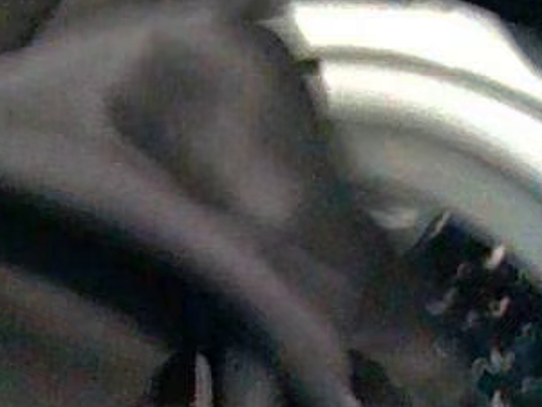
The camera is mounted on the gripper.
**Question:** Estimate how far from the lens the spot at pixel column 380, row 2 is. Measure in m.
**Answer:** 0.388 m.

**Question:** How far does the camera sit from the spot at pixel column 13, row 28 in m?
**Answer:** 0.129 m.

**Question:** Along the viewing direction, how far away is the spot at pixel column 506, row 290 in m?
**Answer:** 0.497 m.

